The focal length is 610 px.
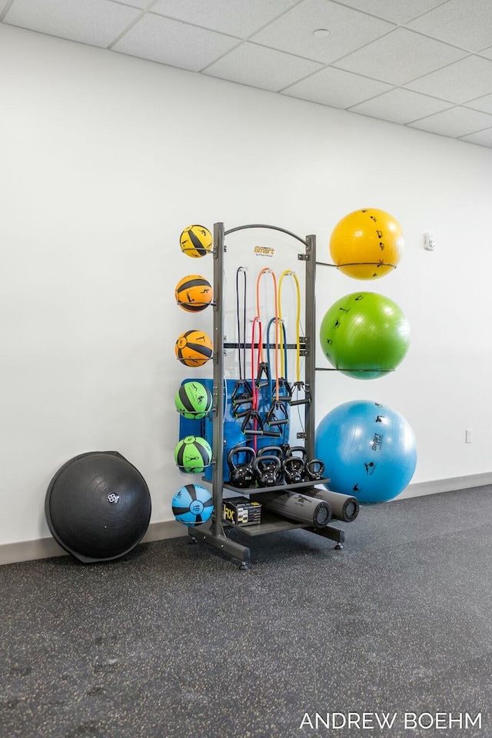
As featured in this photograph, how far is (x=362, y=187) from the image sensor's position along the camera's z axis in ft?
15.7

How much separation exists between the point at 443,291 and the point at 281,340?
187 centimetres

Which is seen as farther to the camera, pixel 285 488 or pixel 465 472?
pixel 465 472

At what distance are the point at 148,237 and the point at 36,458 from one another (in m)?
1.49

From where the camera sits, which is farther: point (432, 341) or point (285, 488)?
point (432, 341)

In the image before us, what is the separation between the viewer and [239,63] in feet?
12.6

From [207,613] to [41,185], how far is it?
2.47 meters

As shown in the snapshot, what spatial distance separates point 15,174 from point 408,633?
10.1 feet

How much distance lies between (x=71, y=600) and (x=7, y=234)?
77.5 inches

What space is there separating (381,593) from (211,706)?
1.24m

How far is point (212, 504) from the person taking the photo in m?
3.55

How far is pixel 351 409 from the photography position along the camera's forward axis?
398cm

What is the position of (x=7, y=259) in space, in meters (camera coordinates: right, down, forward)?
(-1.32, -0.61, 3.40)

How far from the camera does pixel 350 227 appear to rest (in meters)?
3.67

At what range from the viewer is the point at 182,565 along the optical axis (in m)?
3.38

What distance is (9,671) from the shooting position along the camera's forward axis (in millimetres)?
2248

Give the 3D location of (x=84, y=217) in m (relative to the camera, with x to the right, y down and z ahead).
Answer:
(-0.95, -0.89, 3.62)

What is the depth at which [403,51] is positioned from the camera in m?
3.70

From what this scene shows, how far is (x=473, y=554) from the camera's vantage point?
3.64 m

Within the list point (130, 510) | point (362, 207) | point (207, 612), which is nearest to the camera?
point (207, 612)

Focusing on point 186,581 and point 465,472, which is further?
point 465,472

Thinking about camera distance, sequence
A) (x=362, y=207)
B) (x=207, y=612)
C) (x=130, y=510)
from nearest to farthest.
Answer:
(x=207, y=612) → (x=130, y=510) → (x=362, y=207)

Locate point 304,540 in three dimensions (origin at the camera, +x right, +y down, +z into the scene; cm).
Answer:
(37, 108, 386)
